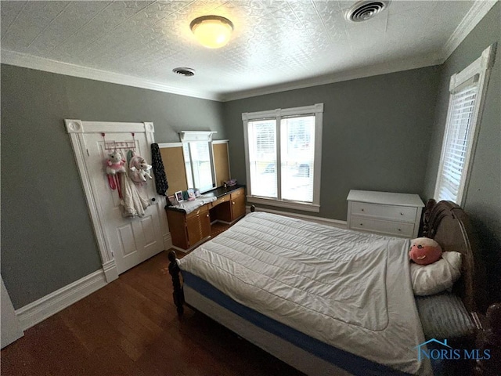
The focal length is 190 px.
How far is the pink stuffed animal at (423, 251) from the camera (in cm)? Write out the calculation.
Endpoints: (408, 252), (442, 252)
Real size ≈ 24.4 cm
Size in the image = 442 - 408 = 34 px
Depth = focal length × real size / size in the image = 190 × 24.4 / 34 = 136.4 cm
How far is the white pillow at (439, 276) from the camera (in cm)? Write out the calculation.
Endpoints: (410, 273), (461, 273)
Real size ≈ 31.1 cm
Size in the image = 461 - 410 = 51 px
Depth = focal length × real size / size in the image = 190 × 31.1 / 51 = 115.9 cm
